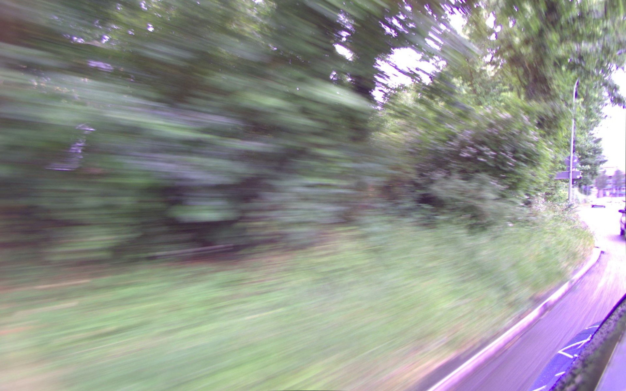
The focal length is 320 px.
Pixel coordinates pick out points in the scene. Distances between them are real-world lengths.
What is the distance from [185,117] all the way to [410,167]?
677 centimetres

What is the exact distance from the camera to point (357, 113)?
3956 millimetres

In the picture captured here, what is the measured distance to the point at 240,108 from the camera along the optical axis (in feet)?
13.0

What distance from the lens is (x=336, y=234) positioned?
535 centimetres

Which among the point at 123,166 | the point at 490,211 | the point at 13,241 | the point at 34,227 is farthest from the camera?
the point at 490,211

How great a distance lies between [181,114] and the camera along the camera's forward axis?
4.21 meters

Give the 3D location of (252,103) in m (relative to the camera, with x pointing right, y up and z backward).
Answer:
(-0.53, 0.80, -3.04)

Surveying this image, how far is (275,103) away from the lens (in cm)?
315

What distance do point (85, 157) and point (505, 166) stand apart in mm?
8698

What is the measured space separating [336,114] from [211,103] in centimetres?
155

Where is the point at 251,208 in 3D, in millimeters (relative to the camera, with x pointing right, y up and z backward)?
(-781, -215, -4424)

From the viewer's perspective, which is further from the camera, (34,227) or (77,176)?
(34,227)

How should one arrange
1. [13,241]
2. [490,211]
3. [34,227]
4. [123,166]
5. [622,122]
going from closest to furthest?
[123,166], [13,241], [34,227], [490,211], [622,122]

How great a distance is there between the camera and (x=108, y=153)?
11.1 ft

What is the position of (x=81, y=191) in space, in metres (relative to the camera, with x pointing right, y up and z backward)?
(-2.53, 0.00, -3.60)

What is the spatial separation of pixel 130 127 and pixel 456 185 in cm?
653

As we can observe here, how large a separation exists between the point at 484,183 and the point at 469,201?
0.66 meters

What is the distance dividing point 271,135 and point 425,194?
653cm

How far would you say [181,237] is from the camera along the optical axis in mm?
4275

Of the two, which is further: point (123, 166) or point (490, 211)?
point (490, 211)

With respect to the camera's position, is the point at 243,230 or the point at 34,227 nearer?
the point at 34,227

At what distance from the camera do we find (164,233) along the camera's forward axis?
13.5 ft

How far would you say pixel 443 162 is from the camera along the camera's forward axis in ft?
34.1
